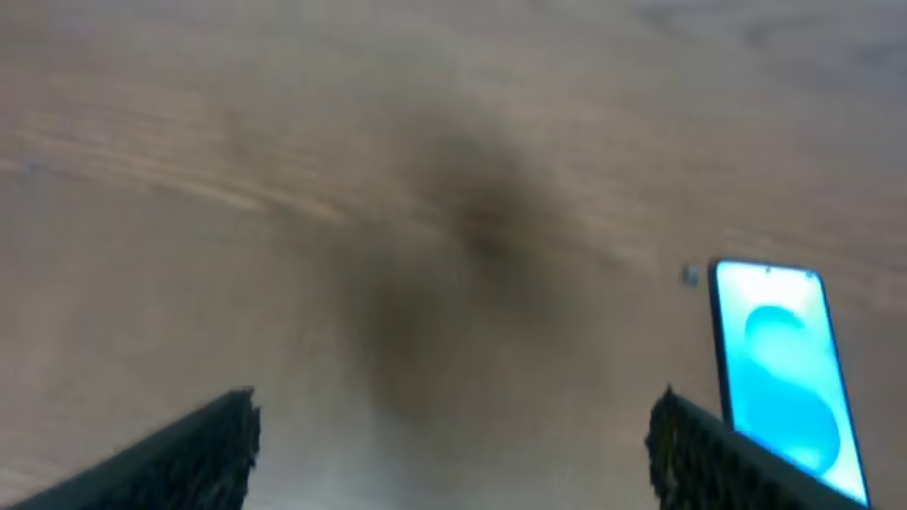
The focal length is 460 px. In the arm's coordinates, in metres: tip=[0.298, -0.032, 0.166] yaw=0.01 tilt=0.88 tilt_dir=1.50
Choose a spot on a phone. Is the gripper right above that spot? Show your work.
Phone: at (785, 408)
Where the gripper would land: (421, 442)
Gap right in the image ≈ 0.213 m
Gap up in the image ≈ 0.021 m
Image right, in the arm's axes = (cos(yaw), sin(yaw)) = (cos(0.01), sin(0.01)) = (1.000, 0.010)
Image up, in the arm's axes = (-sin(yaw), cos(yaw)) = (-0.010, 1.000)
Move = gap right × image right + gap up × image up = 0.213 × (1.000, 0.010) + 0.021 × (-0.010, 1.000) = (0.213, 0.023) m
Goal = tip + move = (0.298, -0.032) + (0.213, 0.023) = (0.511, -0.009) m
Distance to move = √(0.213² + 0.023²) = 0.214 m
Lined up (within 0.02 m)? 0.214 ≥ 0.02, so no
